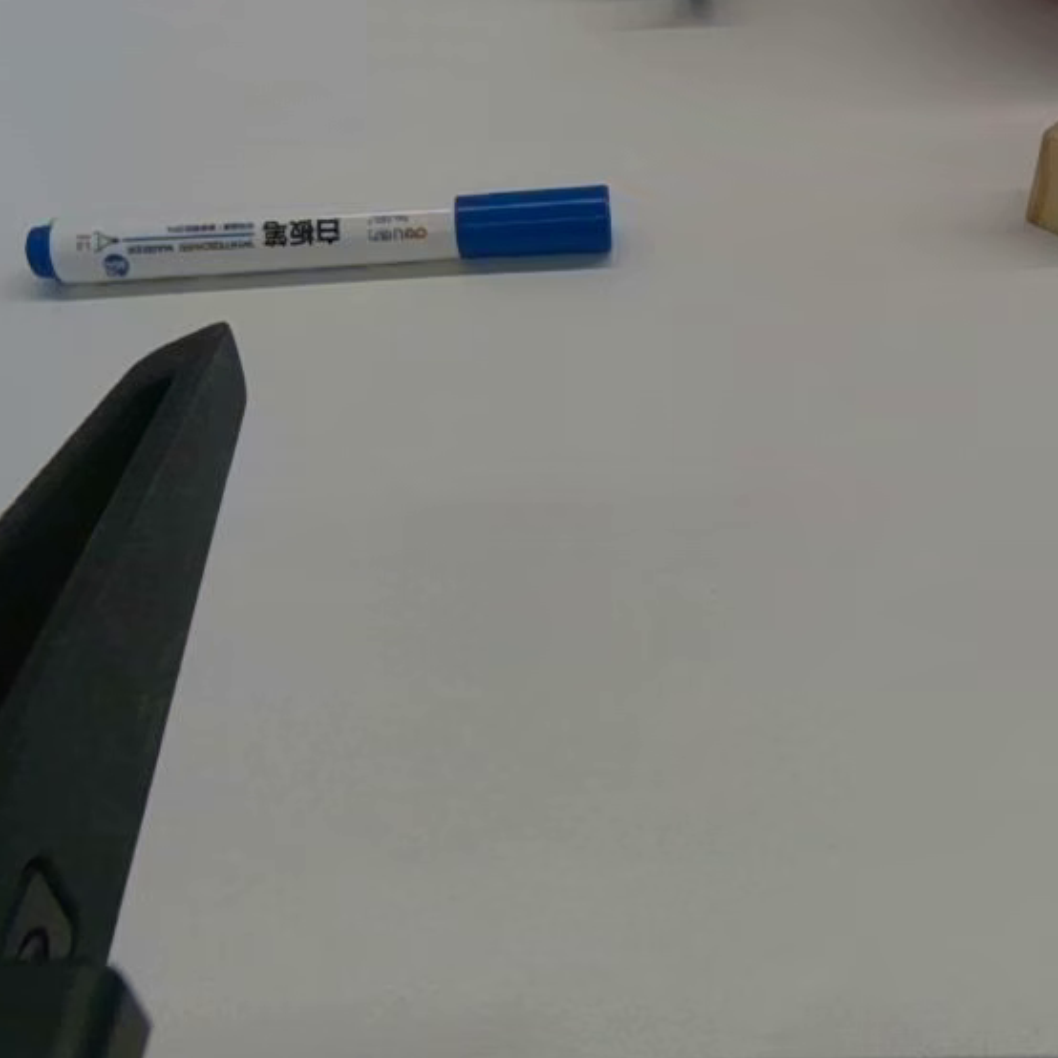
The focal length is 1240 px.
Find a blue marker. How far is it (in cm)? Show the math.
Position in the image: (505, 222)
Edges: (27, 252), (609, 219)
Span in the image = √((609 - 27)² + (252 - 219)²) = 583 px
True span ≈ 14.3 cm
Depth = focal length · true span / span in the image = 1240 · 14.3 / 583 = 30.4 cm
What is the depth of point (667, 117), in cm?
35.9
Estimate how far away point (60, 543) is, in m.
0.091
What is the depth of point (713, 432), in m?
0.258
